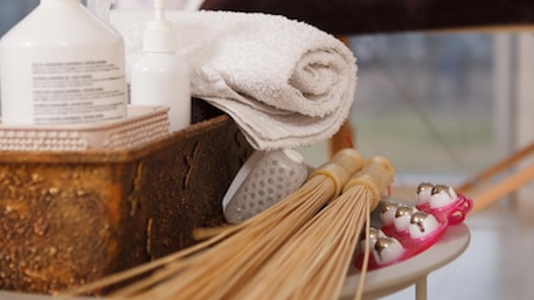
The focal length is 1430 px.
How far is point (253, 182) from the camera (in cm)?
146.7
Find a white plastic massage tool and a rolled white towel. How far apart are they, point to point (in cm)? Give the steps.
White plastic massage tool: at (263, 182), depth: about 146.4 cm
Rolled white towel: at (260, 70), depth: about 142.9 cm
Gap in the image plane: about 11.5 cm
Depth gap = 146.4 - 142.9 = 3.5 cm
Distance = sqrt(gap in the image plane^2 + depth gap^2) = sqrt(11.5^2 + 3.5^2) = 12.0 cm
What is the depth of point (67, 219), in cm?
121.7
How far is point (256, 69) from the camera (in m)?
1.432
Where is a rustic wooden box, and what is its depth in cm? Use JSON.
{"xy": [81, 203], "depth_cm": 121.3}
